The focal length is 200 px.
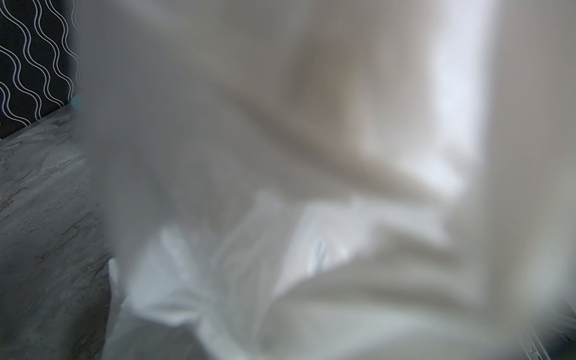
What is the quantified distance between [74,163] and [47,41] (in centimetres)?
25.4

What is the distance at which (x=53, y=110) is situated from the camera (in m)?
0.468

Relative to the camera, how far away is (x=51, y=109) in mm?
462

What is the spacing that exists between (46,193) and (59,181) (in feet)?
0.086

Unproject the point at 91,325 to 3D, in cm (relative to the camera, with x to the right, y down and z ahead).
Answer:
(-26.6, 20.1, 27.8)

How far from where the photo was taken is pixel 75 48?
1.574 feet

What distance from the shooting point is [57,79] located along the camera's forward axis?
1.506 feet

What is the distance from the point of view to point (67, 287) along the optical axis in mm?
292

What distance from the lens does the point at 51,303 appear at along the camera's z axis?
0.278 metres

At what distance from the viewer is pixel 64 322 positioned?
27.2 cm

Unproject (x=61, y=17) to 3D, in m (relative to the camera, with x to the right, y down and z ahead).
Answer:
(-0.483, -0.311, 0.436)

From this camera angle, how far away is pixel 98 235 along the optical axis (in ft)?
1.127

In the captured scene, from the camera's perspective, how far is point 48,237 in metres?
0.319

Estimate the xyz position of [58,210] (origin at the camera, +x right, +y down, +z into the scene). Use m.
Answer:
(-0.387, 0.066, 0.346)
